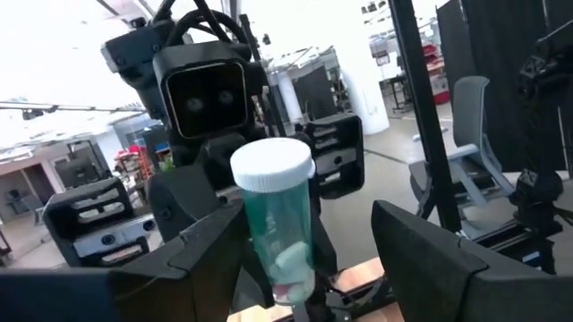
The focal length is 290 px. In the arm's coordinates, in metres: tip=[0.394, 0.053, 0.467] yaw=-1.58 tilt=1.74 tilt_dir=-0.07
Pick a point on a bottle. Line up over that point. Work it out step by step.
Bottle: at (279, 233)
Going straight down, the gripper lands at: (315, 213)
Gap right in the picture ≈ -0.016 m
Gap up in the picture ≈ 0.000 m
Picture right, in the arm's axes = (cos(yaw), sin(yaw)) = (cos(-1.58), sin(-1.58)) = (-0.009, -1.000)
Picture up, in the arm's axes = (-sin(yaw), cos(yaw)) = (1.000, -0.009)
Move = gap right · picture right + gap up · picture up = -0.016 · (-0.009, -1.000) + 0.000 · (1.000, -0.009) = (0.000, 0.016) m
Target = tip + move = (0.394, 0.053) + (0.000, 0.016) = (0.394, 0.069) m
Distance to move = √(0.000² + 0.016²) = 0.016 m
Lined up before the move (within 0.02 m)? 0.016 < 0.02, so yes
